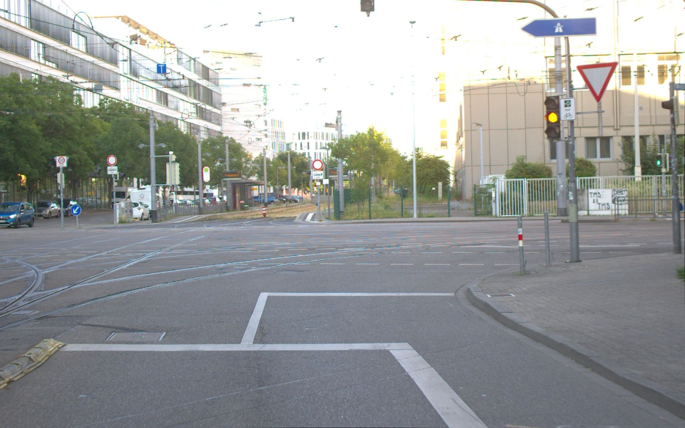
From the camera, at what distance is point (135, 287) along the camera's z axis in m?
20.0

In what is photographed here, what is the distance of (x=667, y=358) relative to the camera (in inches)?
421

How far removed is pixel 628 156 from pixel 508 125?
7.91 m

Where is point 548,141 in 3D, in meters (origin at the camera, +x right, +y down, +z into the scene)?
(13.52, -4.44, 79.55)

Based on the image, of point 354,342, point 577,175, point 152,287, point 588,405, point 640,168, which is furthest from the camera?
point 640,168

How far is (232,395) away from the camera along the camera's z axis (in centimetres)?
952

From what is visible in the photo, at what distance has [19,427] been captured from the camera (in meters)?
8.20

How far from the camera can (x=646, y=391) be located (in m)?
9.32

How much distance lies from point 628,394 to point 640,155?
222ft

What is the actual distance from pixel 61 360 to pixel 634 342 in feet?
17.8

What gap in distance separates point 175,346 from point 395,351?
233cm

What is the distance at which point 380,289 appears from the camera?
1941 cm

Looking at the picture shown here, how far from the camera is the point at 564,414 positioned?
8.64 m

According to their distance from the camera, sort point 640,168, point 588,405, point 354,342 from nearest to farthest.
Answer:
1. point 588,405
2. point 354,342
3. point 640,168

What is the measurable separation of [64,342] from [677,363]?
6.30 meters

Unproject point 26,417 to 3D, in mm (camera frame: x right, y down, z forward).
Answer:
(-2212, 1451, 8607)

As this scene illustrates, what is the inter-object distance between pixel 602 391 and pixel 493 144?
7083 cm

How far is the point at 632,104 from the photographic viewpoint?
79.1m

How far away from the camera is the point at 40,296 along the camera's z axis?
19469 mm

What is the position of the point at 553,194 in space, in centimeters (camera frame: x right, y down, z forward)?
(1169, -80, 6696)

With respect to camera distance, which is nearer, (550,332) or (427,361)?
(427,361)

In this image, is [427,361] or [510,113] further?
[510,113]

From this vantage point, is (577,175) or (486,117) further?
(486,117)
